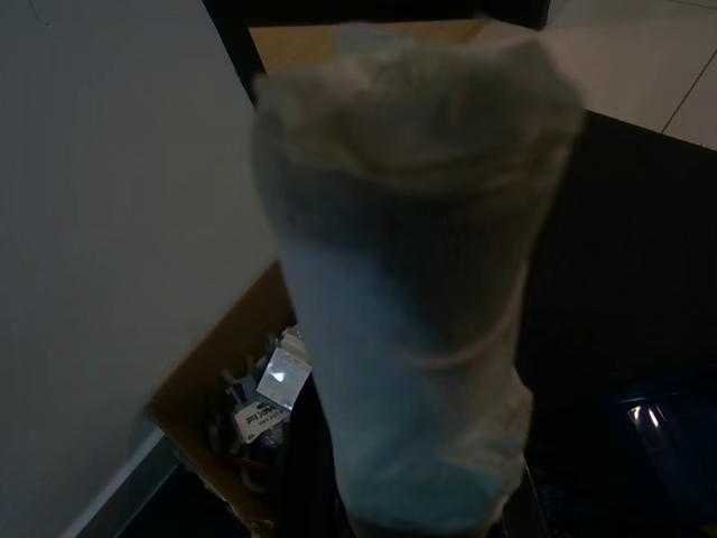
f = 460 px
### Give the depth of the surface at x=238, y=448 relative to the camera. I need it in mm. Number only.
707

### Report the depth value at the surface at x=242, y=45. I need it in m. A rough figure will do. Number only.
0.55

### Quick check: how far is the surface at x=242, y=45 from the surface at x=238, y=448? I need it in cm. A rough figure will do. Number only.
58

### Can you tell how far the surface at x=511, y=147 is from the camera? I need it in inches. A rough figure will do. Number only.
4

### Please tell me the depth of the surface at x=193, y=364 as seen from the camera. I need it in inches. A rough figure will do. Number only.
29

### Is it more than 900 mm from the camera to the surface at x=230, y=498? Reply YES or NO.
NO

